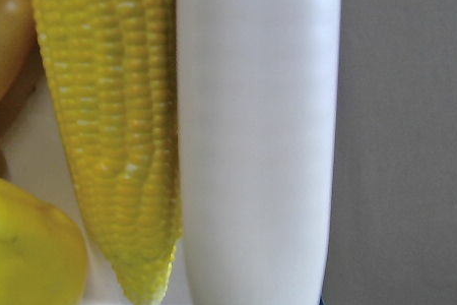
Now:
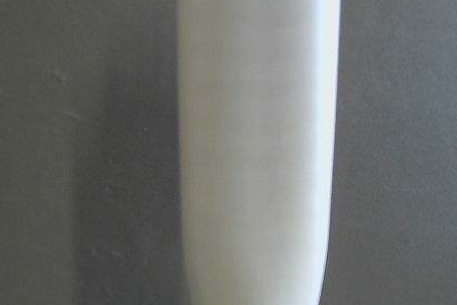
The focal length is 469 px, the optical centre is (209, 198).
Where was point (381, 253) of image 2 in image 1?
out of view
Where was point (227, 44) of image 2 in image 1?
moved
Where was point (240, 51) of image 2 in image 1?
moved
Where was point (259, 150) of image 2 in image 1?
moved
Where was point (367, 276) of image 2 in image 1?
out of view
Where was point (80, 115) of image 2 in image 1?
out of view
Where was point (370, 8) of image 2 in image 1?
out of view
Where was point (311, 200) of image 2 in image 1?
moved
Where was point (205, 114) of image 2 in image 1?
moved
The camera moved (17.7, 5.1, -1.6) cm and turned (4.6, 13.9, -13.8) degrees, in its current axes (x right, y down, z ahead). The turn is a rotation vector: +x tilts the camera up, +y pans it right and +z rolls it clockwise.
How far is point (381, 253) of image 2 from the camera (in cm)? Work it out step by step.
Same point in image 1: out of view, so can't triangulate
Estimated depth ~ 27.7 cm
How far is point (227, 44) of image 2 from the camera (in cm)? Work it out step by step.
Same point in image 1: it moved, so can't triangulate
Estimated depth ~ 10.7 cm
